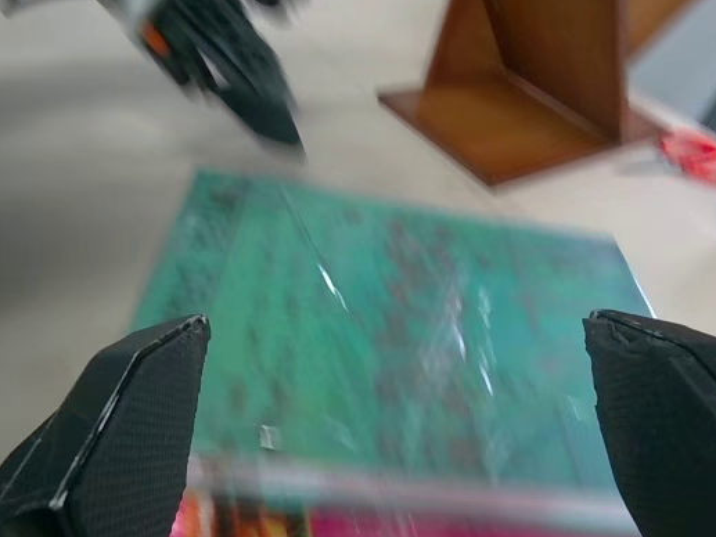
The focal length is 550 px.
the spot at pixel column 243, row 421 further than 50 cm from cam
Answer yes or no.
No.
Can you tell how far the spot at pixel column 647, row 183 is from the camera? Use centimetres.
~45.7 cm.
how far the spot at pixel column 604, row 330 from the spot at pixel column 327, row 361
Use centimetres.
~16.3 cm.
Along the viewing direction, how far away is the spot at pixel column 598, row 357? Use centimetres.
~9.7 cm.
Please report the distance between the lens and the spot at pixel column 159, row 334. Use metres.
~0.083 m.
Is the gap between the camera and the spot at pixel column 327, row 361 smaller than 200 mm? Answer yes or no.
No.
